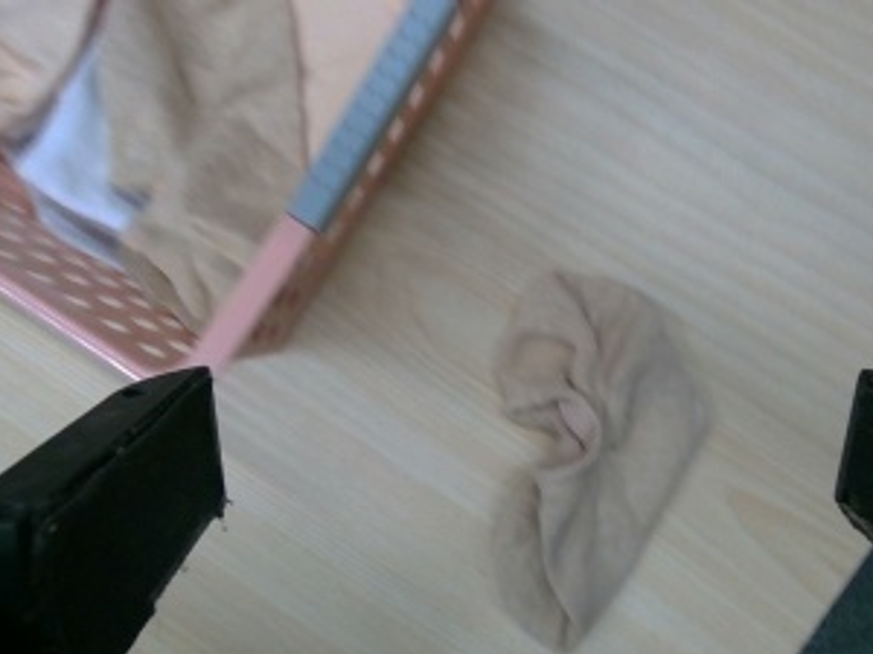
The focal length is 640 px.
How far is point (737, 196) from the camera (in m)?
0.250
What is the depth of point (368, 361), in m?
0.263
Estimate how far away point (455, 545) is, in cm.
26.2
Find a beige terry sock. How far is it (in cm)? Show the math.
Pixel: (592, 379)
Opposite edges: (598, 615), (604, 281)
Apparent size = √((604 - 598)² + (615 - 281)²) = 334 px
True size ≈ 13.6 cm
Depth = focal length × true size / apparent size = 640 × 13.6 / 334 = 26.1 cm
